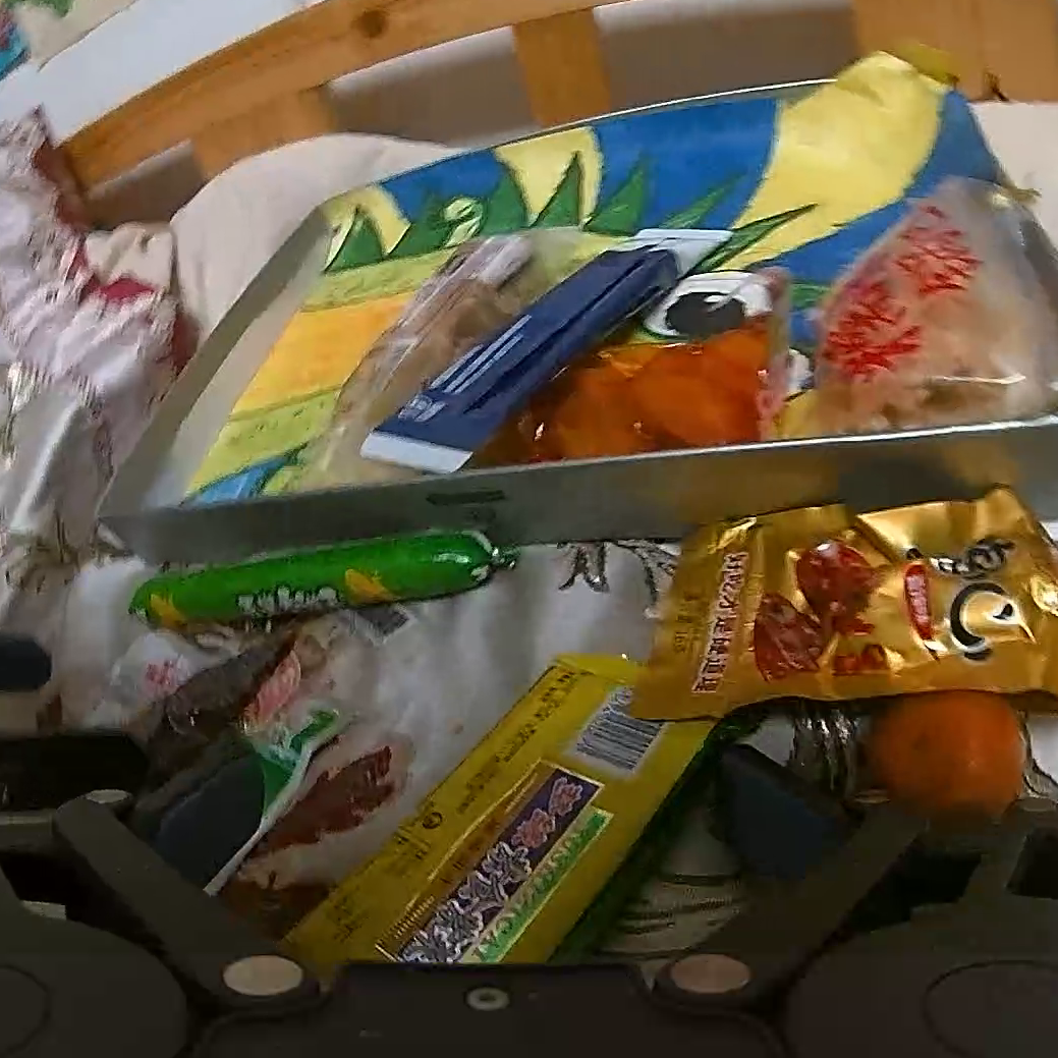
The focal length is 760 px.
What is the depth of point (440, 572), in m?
0.212
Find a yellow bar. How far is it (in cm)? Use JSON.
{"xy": [509, 848], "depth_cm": 14.0}
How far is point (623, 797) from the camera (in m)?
0.142
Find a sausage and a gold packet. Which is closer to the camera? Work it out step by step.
Sausage: at (317, 577), depth ≈ 22.4 cm
Gold packet: at (876, 619), depth ≈ 13.8 cm
Comparison: 13.8 < 22.4
Closer: gold packet
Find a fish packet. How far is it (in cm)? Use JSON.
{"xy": [256, 697], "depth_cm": 20.8}
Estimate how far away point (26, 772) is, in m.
0.131
